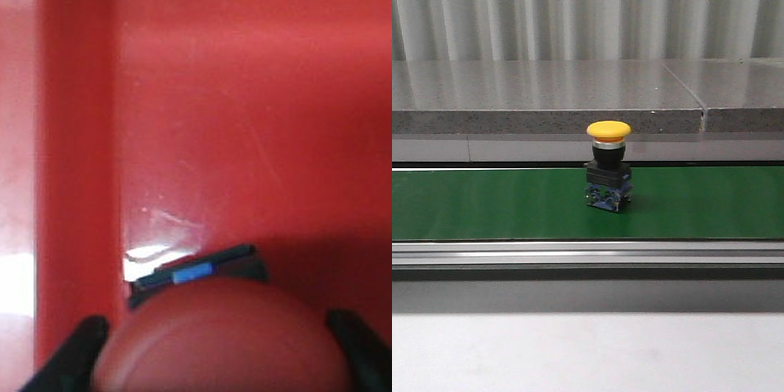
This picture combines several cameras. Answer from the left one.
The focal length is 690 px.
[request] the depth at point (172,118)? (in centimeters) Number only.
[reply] 17.4
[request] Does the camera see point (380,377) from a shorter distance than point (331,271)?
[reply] Yes
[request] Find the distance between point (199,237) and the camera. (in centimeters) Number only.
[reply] 17.4
